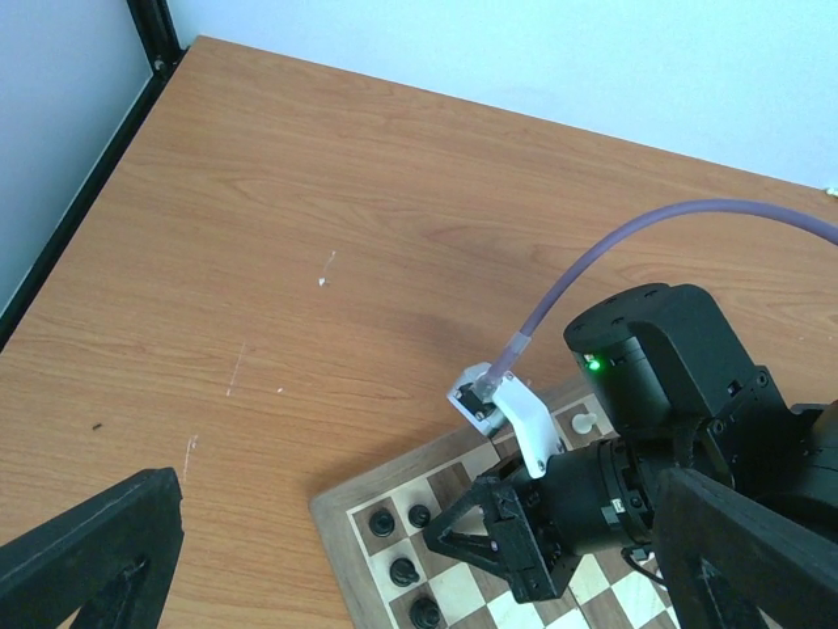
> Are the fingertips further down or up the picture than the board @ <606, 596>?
Up
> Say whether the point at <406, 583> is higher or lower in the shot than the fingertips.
Lower
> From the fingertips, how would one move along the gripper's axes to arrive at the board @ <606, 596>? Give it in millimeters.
Right: 134 millimetres, down: 258 millimetres, forward: 171 millimetres
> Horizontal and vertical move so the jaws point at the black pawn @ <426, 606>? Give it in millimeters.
Right: 6 millimetres, down: 238 millimetres
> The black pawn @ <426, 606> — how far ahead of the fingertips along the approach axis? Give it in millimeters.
149 millimetres
